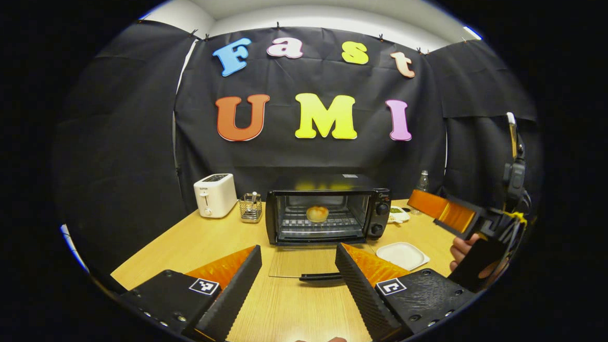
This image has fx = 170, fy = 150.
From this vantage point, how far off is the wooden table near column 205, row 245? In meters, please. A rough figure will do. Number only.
0.37
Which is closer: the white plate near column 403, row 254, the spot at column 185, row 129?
white plate near column 403, row 254
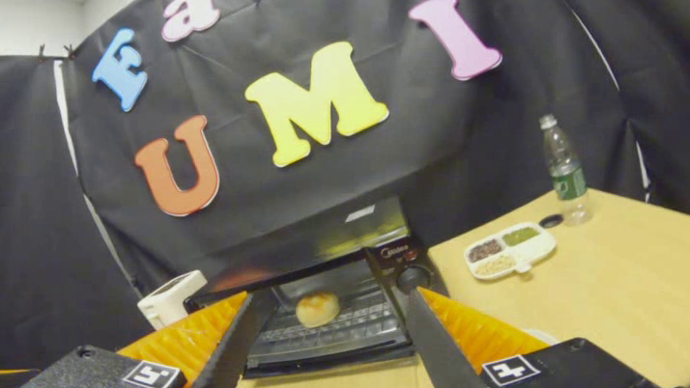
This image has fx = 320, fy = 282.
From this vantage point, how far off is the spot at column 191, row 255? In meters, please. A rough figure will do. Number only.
0.95
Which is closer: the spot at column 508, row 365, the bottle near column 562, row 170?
spot at column 508, row 365
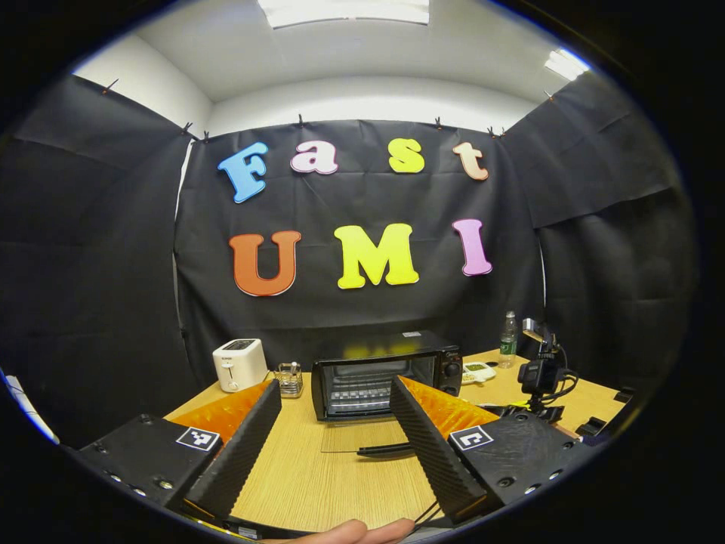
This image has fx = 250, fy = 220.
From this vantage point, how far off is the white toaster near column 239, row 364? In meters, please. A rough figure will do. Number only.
0.54
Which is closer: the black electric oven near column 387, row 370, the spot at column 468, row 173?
black electric oven near column 387, row 370
